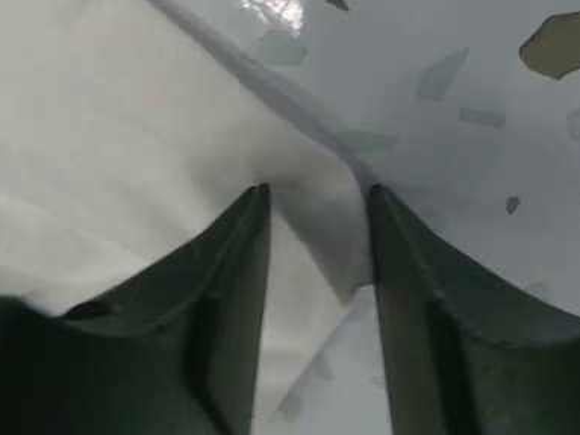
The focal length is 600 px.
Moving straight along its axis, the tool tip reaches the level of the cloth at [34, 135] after 2 cm.
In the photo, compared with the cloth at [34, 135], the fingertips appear lower.
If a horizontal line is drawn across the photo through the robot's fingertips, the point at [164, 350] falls below it.
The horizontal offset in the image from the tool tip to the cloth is 8 cm to the left.
